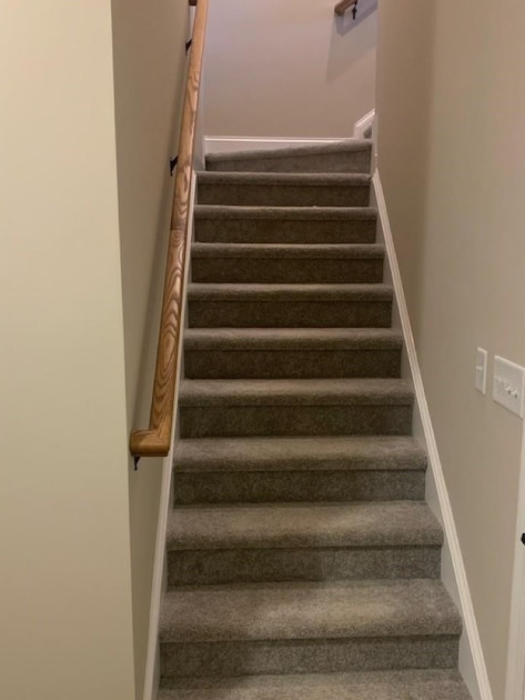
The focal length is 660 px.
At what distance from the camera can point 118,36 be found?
1537mm

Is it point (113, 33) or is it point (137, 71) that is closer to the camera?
point (113, 33)

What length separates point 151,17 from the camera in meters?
2.06

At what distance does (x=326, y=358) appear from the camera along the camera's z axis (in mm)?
2821

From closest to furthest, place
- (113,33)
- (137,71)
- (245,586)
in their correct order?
(113,33) → (137,71) → (245,586)

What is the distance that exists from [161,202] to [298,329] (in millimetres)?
1020

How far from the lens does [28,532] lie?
62.4 inches

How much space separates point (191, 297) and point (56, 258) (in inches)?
58.0

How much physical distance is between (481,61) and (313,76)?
287cm

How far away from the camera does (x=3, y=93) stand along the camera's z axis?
146cm

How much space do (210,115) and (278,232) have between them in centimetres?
156

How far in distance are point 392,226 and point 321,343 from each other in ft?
2.35

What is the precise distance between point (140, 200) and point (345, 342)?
1.25 meters

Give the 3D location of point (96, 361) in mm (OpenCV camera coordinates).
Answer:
(-382, 28, 1530)

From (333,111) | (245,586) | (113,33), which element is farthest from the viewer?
(333,111)

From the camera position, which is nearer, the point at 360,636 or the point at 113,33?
the point at 113,33

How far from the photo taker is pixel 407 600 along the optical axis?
205cm

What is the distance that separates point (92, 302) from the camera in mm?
1517

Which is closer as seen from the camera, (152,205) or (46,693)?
(46,693)

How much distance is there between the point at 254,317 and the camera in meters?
3.00

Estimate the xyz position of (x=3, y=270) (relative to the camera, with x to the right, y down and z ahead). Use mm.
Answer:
(-579, -177, 1511)

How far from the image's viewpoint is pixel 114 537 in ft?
5.22

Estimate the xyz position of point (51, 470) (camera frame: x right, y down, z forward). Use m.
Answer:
(-0.50, 0.29, 1.56)
